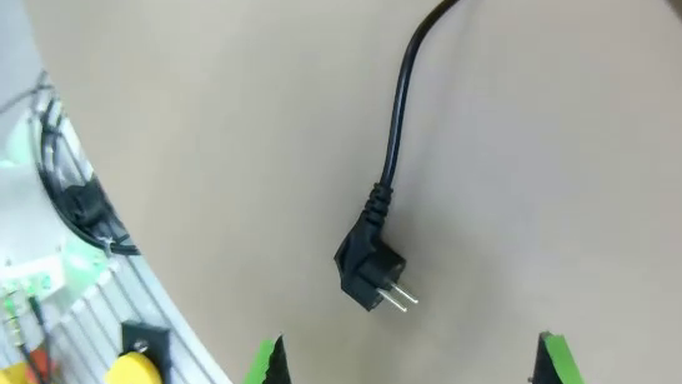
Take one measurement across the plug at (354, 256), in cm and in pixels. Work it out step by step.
True size ≈ 3.1 cm
Opposite edges: (335, 261), (389, 248)
Size in pixels = √((389 - 335)² + (261 - 248)²) = 56 px
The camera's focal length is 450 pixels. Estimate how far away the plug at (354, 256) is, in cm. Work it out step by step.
Depth = focal length · true size / size in pixels = 450 · 3.1 / 56 = 24.9 cm
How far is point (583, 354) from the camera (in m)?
0.271
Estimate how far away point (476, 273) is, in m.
0.271
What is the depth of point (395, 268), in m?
0.246
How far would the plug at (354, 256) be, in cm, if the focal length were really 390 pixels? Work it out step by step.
Depth = focal length · true size / size in pixels = 390 · 3.1 / 56 = 21.6 cm
